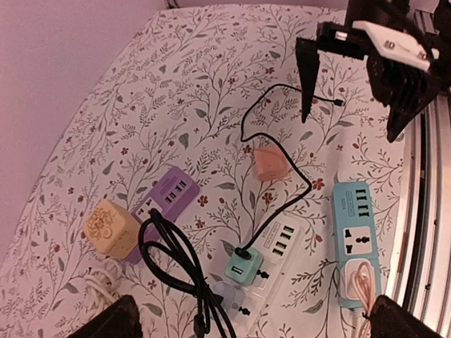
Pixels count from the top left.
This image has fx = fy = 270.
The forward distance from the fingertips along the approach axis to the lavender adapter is 272 millimetres.
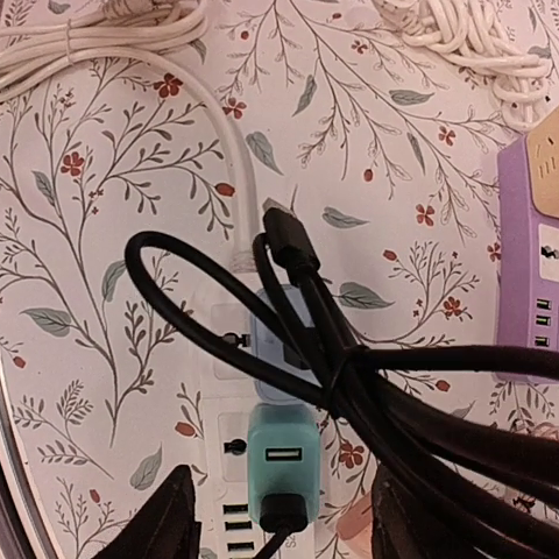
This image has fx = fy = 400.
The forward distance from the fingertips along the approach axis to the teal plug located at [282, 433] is 32 millimetres.
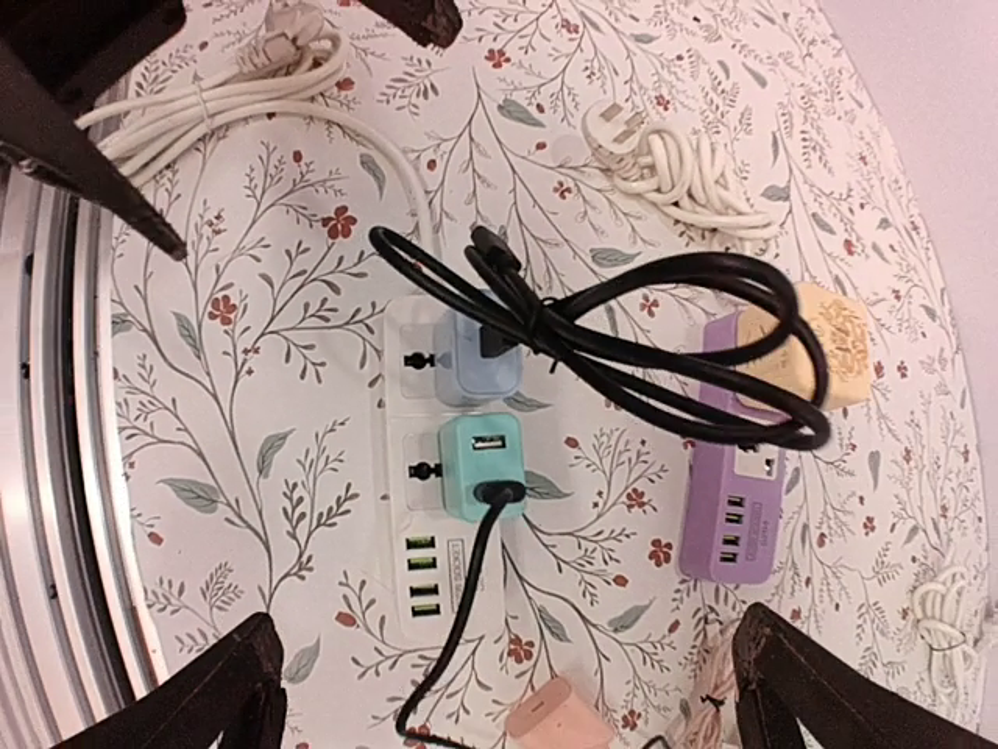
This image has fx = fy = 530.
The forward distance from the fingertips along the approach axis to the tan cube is 160 millimetres.
